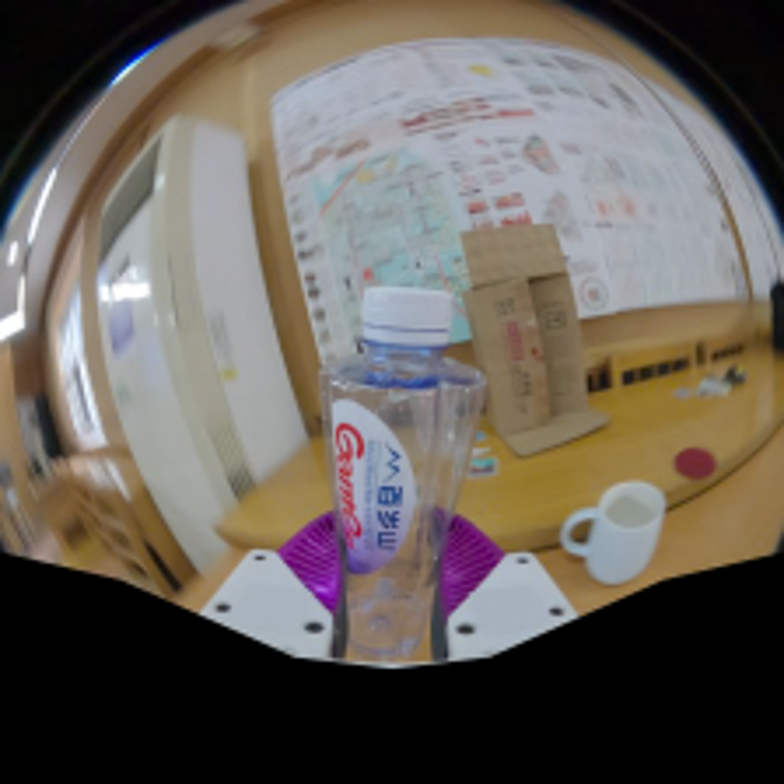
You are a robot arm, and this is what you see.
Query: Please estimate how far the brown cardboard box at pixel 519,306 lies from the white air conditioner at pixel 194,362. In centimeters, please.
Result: 65.8
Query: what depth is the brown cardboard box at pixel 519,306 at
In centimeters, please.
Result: 51.5
